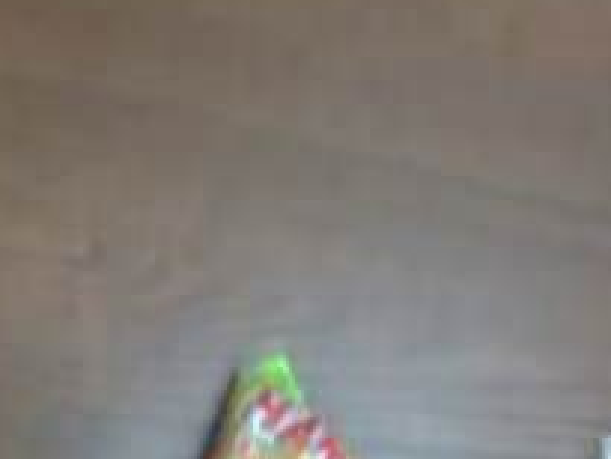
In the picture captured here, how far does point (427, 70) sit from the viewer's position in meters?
0.566

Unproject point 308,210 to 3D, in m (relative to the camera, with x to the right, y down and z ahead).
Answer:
(-0.001, -0.010, 0.521)

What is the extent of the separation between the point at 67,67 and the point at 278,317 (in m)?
0.177

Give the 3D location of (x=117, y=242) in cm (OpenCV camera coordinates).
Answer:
(-9.6, 0.7, 49.1)

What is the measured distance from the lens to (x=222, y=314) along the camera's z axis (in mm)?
491

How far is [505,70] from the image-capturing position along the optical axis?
22.69 inches

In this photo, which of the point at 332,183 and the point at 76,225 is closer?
the point at 76,225

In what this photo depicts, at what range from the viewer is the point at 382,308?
1.677 ft

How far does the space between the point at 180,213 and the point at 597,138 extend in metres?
0.230

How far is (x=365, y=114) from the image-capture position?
54.7cm

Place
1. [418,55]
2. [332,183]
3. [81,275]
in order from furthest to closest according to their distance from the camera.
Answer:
[418,55]
[332,183]
[81,275]

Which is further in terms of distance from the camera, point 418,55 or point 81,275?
point 418,55

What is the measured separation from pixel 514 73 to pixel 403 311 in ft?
0.509

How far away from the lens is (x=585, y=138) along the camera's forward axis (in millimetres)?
571

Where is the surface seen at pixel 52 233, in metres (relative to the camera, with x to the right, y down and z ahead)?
(-0.129, 0.002, 0.485)

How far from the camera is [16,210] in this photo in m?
0.485

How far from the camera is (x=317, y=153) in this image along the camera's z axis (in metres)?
0.533

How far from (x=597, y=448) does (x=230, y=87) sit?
0.843ft

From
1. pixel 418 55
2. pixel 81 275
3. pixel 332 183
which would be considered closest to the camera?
pixel 81 275

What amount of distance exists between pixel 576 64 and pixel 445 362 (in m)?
0.191

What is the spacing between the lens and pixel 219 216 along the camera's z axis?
20.02 inches

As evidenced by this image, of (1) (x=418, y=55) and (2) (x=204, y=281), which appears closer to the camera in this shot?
(2) (x=204, y=281)

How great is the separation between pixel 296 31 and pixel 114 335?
0.202 m
